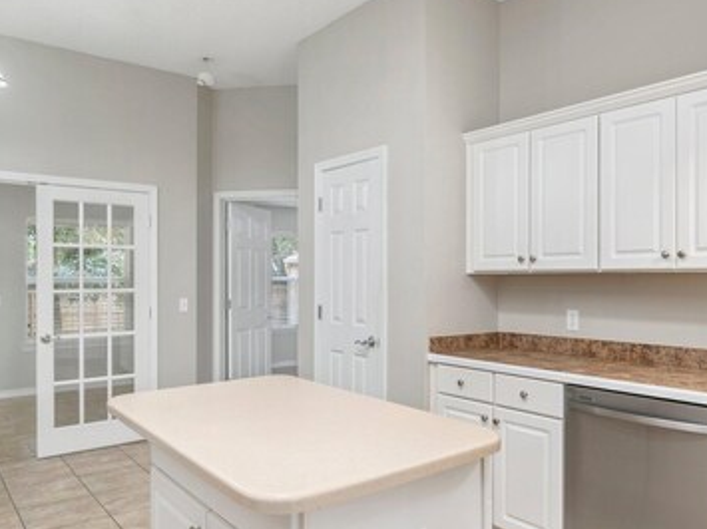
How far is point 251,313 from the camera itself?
5.74 m

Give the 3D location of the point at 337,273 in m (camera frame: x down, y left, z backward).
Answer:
(0.07, 0.11, -3.89)

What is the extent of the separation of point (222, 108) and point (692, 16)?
3.86 meters

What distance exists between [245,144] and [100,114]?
50.5 inches

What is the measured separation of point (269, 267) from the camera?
19.8ft

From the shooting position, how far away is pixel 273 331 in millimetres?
7132

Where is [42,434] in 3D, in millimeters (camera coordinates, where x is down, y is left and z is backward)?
(1299, 2360, -4290)

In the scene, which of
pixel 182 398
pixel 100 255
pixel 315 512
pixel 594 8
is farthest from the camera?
pixel 100 255

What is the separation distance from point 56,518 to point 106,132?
115 inches

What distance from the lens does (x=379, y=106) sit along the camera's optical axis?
3.61m

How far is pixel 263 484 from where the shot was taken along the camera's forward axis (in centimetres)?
118

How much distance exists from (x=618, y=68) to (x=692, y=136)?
833 millimetres

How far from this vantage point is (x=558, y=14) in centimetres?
347

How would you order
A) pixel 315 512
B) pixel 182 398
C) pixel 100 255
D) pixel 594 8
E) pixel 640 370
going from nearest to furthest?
1. pixel 315 512
2. pixel 182 398
3. pixel 640 370
4. pixel 594 8
5. pixel 100 255

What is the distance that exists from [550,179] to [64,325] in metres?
3.64

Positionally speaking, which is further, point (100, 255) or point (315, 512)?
point (100, 255)

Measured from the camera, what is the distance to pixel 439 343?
328 centimetres

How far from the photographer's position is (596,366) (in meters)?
2.73

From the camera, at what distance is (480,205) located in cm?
339

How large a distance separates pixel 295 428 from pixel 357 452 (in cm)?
30

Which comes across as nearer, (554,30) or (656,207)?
(656,207)

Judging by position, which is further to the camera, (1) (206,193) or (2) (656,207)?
(1) (206,193)

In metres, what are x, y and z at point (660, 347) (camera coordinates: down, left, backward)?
(0.42, -1.52, -2.88)
